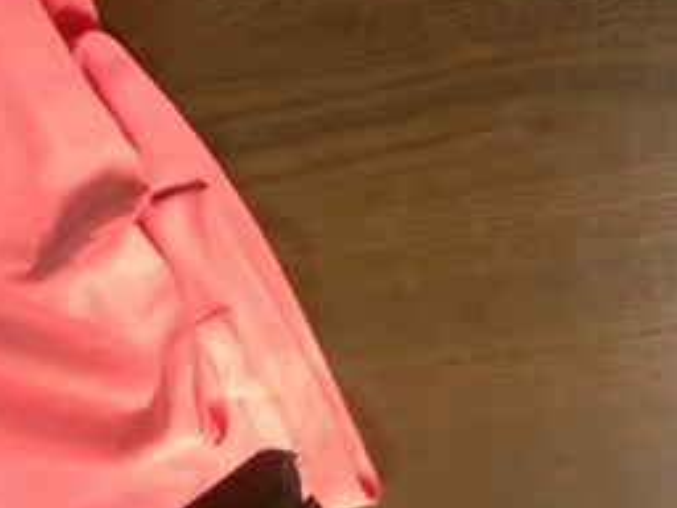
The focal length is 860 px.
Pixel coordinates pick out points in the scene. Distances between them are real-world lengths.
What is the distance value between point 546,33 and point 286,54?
7.1 cm

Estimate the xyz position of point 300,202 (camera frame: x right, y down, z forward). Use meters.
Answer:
(-0.010, -0.016, 0.261)

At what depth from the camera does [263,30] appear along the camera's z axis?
0.784 feet

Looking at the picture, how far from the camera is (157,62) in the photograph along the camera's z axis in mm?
250

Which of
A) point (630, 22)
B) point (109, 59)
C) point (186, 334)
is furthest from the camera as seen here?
point (186, 334)

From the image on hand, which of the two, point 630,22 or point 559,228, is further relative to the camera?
point 559,228

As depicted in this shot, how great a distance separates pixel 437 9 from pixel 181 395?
0.440 feet

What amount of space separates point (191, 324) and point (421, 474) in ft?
0.314

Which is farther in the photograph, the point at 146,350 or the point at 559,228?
the point at 146,350

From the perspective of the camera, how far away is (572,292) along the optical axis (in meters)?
0.256

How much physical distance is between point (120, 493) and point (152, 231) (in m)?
0.111

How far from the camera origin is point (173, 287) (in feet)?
0.861

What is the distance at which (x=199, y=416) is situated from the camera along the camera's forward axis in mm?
270

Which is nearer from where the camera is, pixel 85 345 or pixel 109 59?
pixel 109 59

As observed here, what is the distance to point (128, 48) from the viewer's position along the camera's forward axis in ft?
0.821

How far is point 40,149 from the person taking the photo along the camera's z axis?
0.254 meters

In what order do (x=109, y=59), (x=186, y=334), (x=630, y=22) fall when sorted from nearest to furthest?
1. (x=630, y=22)
2. (x=109, y=59)
3. (x=186, y=334)

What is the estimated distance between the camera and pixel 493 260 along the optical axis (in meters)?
0.257

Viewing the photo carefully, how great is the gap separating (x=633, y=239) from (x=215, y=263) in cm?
12.2

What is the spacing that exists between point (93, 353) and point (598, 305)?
0.148 meters

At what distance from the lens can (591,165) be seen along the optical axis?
23.6 cm

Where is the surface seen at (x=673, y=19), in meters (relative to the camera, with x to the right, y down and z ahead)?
(0.088, -0.062, 0.212)

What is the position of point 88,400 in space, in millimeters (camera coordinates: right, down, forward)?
(-70, 42, 273)
